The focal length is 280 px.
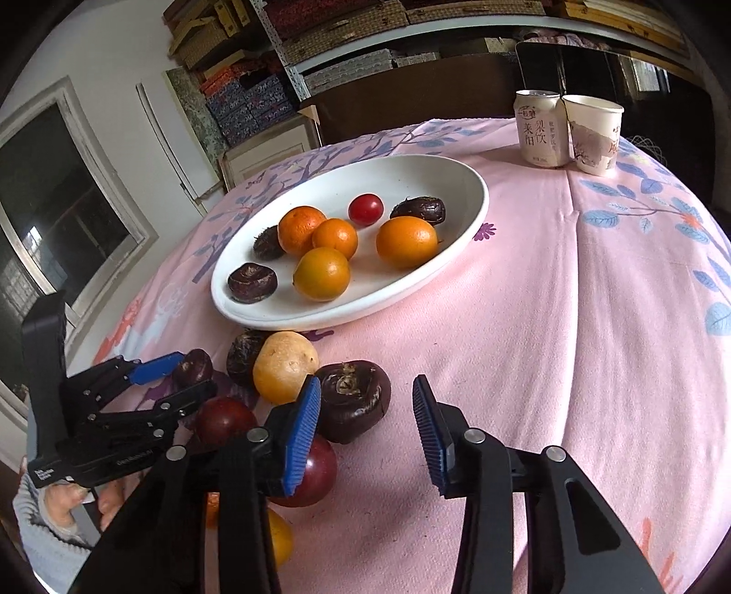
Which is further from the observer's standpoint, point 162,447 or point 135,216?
point 135,216

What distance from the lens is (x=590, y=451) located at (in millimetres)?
83

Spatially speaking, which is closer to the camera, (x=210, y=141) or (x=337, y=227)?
(x=337, y=227)

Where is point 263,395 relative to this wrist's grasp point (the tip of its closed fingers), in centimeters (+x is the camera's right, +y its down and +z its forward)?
(-5.8, 0.9, 1.3)

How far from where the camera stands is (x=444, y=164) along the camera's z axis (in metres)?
0.247

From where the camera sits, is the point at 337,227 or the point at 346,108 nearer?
the point at 337,227

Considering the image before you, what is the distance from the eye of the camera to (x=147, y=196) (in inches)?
38.07

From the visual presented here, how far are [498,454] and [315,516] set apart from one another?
100 mm

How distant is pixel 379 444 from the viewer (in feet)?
0.421

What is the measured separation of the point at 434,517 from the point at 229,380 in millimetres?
170

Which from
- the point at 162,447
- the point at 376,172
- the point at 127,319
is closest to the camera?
the point at 162,447

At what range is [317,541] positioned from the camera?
0.100 meters

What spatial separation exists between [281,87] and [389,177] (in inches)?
48.34

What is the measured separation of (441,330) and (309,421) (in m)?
0.097

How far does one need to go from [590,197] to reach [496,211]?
10.2 centimetres

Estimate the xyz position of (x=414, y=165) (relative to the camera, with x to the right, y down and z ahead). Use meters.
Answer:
(0.052, -0.161, 0.278)

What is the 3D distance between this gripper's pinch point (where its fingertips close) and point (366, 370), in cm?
1.3

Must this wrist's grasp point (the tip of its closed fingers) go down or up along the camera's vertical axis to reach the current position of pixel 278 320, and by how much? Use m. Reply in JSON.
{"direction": "up", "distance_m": 0.031}

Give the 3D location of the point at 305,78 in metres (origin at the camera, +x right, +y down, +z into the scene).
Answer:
(-0.277, -1.037, 0.914)

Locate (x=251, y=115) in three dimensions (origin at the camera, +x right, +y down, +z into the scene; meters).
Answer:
(-0.616, -1.033, 1.129)

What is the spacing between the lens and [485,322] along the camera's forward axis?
15.4 cm

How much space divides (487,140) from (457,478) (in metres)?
0.429

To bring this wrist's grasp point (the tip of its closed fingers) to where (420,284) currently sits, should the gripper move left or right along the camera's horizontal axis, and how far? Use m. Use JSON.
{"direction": "right", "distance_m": 0.028}

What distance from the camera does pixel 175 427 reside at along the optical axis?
140 mm

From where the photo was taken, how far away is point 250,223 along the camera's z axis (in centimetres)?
29.4

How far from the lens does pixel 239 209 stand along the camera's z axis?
476 millimetres

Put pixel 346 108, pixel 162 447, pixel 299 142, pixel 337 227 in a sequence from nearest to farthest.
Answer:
pixel 162 447, pixel 337 227, pixel 346 108, pixel 299 142
